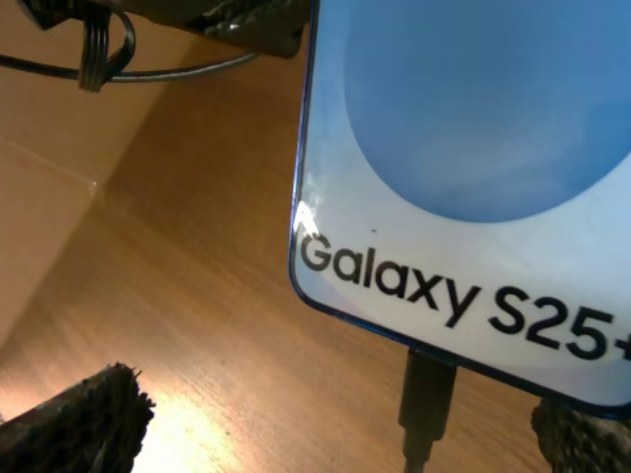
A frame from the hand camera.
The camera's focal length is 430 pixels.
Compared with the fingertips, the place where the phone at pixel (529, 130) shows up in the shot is higher.
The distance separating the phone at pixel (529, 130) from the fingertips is 6.5 cm.
